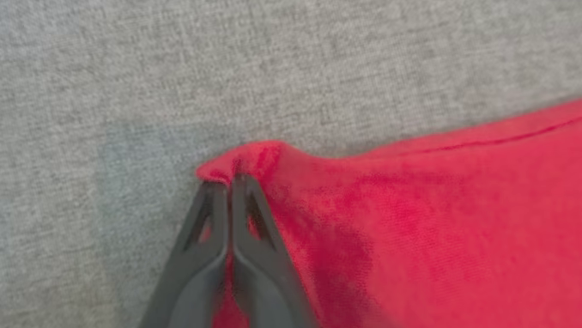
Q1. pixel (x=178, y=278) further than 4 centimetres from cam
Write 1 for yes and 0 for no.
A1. 1

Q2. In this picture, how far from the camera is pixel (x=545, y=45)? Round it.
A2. 11 centimetres

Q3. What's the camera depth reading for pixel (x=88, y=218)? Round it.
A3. 9 centimetres

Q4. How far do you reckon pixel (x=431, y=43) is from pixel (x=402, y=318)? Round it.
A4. 6 centimetres

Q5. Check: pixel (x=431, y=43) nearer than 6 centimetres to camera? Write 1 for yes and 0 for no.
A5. 0

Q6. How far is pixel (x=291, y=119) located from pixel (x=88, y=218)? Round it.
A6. 5 centimetres

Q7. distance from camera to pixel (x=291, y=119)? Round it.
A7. 10 centimetres

